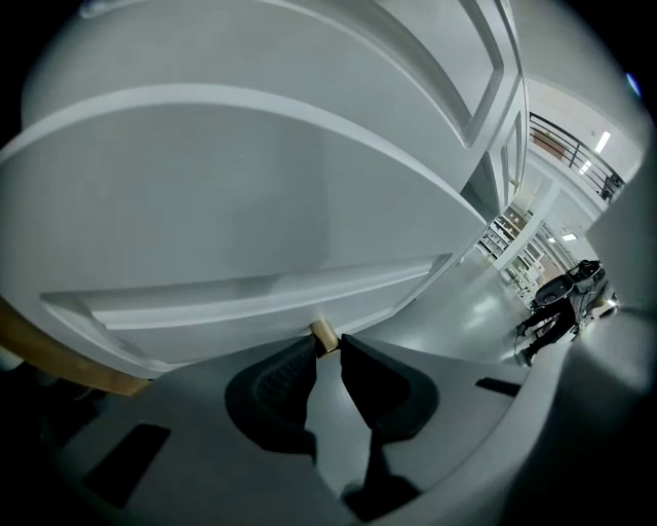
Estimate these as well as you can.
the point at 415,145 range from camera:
8.9 centimeters
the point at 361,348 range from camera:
7.9 centimeters
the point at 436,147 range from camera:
9.5 centimeters
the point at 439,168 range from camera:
11.5 centimeters
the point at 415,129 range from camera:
7.9 centimeters
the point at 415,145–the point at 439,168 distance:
5.0 centimeters
